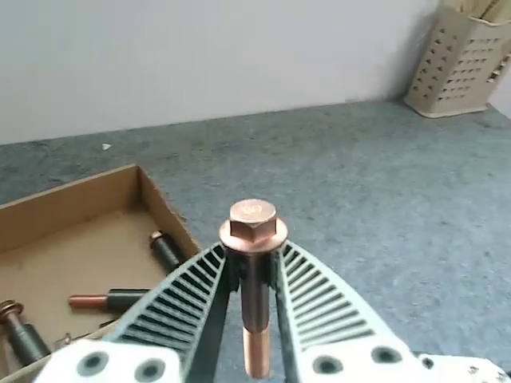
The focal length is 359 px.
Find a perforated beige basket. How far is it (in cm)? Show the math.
Pixel: (467, 56)
Edges: (443, 115), (483, 20)
Apparent span = √((483 - 443)² + (115 - 20)²) = 103 px
Actual span ≈ 16.1 cm
Distance = focal length · actual span / apparent span = 359 · 16.1 / 103 = 56.1 cm
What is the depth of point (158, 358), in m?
0.07
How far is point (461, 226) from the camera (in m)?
0.43
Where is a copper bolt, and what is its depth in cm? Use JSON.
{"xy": [254, 230], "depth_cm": 10.6}
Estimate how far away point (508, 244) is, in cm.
42.3
